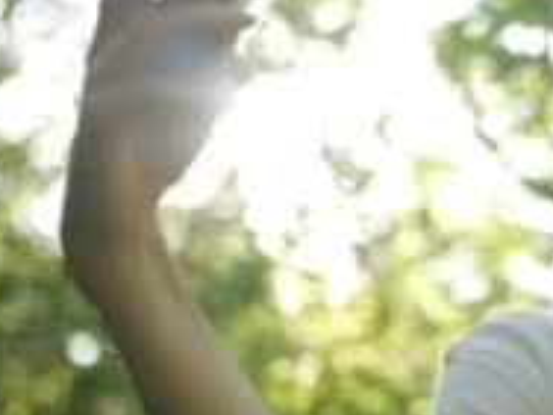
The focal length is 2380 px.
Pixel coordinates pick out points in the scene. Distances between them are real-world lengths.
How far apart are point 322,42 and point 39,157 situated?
5.21 m

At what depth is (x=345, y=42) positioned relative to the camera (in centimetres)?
620

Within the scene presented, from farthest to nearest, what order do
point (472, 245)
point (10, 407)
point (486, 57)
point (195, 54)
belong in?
point (10, 407) > point (472, 245) > point (486, 57) > point (195, 54)

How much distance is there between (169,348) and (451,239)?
5144 mm

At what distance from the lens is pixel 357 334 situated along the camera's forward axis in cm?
762

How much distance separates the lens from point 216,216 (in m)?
10.5

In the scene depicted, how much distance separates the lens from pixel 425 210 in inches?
262

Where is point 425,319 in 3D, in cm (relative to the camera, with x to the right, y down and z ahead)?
(47, 36, 761)

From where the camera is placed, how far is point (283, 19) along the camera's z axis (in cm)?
620

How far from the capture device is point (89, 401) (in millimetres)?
11975

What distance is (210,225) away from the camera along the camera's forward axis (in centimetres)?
1070

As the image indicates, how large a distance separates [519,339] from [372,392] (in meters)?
4.58

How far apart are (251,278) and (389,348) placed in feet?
3.22

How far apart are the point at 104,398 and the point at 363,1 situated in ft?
20.4

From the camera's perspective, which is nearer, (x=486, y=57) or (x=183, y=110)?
(x=183, y=110)

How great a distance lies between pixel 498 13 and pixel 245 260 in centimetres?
302

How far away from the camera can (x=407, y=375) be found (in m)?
7.68

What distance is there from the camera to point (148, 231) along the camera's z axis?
170 centimetres

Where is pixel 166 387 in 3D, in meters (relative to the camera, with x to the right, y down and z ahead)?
(-0.08, 0.13, 1.73)

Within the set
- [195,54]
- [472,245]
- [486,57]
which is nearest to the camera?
[195,54]

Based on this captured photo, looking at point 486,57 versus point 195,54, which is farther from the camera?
point 486,57

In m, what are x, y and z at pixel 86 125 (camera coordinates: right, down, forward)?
(-0.13, -0.06, 1.66)
